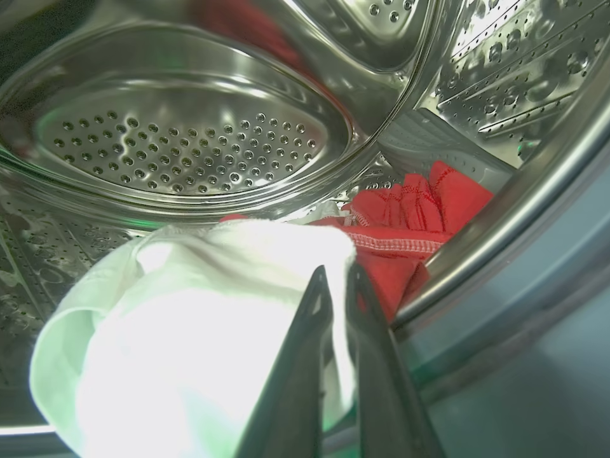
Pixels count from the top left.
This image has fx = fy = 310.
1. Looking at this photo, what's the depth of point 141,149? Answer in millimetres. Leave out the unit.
351
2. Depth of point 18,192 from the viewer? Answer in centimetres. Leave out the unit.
32.1
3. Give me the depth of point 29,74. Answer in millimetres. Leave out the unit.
286
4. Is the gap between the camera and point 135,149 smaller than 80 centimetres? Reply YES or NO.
YES.
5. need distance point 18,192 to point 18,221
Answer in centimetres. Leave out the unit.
3.5
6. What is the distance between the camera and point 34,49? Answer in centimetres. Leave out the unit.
27.5
